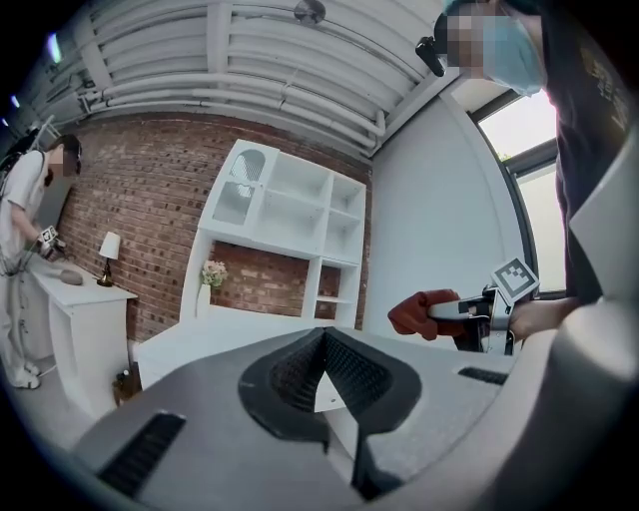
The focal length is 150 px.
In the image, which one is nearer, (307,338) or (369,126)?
(307,338)

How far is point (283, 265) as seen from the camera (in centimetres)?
112.9

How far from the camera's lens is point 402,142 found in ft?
4.09

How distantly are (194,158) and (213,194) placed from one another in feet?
2.43

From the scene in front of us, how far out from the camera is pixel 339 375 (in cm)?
8.4

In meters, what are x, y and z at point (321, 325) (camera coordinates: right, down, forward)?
(0.007, 0.550, 1.086)

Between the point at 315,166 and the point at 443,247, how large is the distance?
3.432 ft

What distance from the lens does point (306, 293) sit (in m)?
1.03

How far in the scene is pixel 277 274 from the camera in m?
1.10

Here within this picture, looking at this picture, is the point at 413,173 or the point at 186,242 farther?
the point at 413,173

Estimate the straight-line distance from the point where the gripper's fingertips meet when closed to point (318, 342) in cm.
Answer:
2.0

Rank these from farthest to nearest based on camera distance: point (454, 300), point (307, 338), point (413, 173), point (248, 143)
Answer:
1. point (413, 173)
2. point (248, 143)
3. point (454, 300)
4. point (307, 338)

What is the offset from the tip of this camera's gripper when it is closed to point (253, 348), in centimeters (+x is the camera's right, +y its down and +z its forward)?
(-4.7, 0.2, -3.5)

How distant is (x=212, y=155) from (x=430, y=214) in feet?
6.06

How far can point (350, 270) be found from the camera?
1.07m

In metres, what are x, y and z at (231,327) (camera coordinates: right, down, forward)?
(-0.583, 0.482, 0.840)

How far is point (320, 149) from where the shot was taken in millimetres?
1452

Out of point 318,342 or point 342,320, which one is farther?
point 342,320

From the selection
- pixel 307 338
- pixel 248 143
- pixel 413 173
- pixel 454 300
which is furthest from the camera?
pixel 413 173

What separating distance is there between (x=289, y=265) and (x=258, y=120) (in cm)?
155.0

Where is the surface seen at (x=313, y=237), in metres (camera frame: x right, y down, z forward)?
(-0.059, -0.123, 1.096)

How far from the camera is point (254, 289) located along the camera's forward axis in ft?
3.37

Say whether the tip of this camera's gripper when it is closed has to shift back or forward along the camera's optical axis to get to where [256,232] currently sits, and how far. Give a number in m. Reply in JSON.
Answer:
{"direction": "forward", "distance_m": 0.721}

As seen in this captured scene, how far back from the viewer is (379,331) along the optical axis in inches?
44.71

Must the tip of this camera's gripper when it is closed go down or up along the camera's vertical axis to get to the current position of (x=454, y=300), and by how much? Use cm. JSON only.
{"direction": "down", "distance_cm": 3.2}

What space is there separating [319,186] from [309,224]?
0.34 meters

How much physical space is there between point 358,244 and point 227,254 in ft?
3.12
